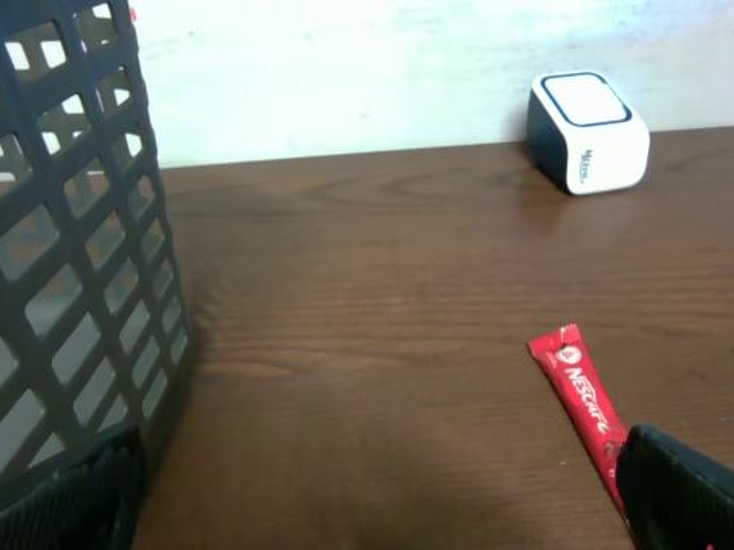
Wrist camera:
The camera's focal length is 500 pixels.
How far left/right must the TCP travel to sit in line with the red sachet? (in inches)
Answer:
right by 4.5
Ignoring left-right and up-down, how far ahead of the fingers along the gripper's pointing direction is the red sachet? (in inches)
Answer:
7.4
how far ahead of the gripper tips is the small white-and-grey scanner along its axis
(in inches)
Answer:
15.7
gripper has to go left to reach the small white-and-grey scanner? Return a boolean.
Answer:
false
